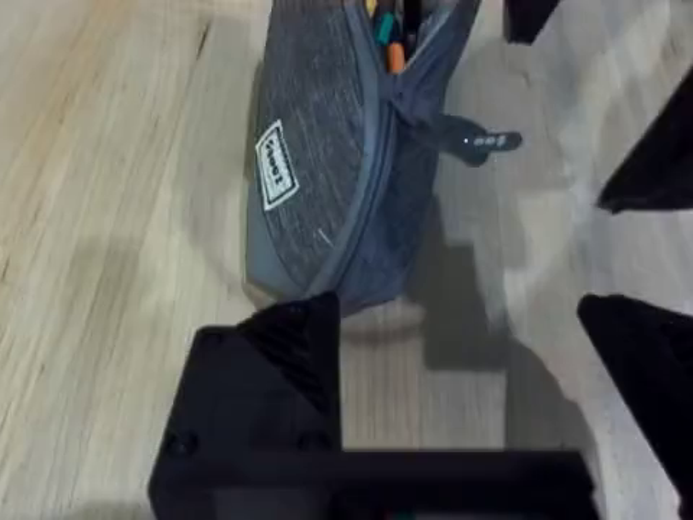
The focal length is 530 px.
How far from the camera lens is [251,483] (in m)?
0.10

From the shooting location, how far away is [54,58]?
292mm

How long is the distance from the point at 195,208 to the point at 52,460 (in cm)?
12.6

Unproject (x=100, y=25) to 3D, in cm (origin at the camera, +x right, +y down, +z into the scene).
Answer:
(-14.5, -13.8, 30.9)

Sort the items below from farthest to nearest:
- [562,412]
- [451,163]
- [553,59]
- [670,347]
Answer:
[553,59] > [451,163] > [562,412] > [670,347]

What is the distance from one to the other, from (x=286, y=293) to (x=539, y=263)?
5.58 inches

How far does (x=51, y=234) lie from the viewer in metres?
0.24

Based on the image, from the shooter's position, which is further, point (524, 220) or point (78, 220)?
point (524, 220)

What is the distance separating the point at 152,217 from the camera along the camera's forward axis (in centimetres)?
25.7

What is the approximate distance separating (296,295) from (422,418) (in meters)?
0.08

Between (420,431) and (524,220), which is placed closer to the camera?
(420,431)

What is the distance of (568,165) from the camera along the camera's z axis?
12.77 inches

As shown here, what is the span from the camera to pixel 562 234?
298 mm

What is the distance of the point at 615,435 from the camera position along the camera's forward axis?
9.72 inches

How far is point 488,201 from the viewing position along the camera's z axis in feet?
0.98

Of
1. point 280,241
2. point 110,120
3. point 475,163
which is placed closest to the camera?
point 475,163

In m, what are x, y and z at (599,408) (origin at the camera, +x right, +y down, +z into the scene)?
(0.121, 0.071, 0.252)

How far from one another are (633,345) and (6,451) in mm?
230

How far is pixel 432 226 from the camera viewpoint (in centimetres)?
28.5

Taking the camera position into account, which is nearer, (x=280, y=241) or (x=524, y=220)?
(x=280, y=241)

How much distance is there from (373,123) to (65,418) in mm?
167

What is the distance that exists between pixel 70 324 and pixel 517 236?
228 mm

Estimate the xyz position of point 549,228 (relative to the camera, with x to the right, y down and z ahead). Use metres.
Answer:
(0.115, -0.017, 0.298)
